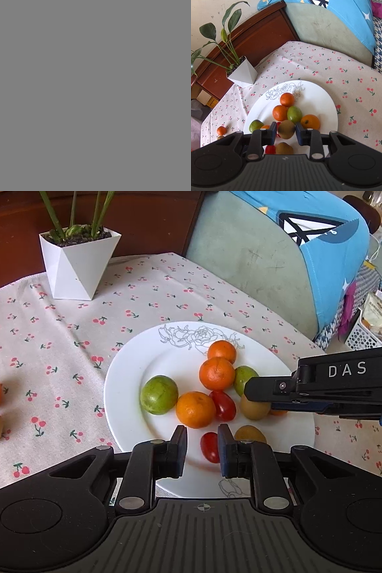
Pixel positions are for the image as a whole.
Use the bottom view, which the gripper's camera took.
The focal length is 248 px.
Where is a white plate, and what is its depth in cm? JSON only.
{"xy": [125, 388], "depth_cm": 20.2}
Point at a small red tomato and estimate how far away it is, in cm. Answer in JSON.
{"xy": [210, 447], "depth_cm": 18.1}
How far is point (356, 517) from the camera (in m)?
0.048
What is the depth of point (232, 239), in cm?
42.2
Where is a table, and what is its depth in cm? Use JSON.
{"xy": [144, 298], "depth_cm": 32.3}
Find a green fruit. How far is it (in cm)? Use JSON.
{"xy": [158, 394], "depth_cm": 18.7}
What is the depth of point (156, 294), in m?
0.338
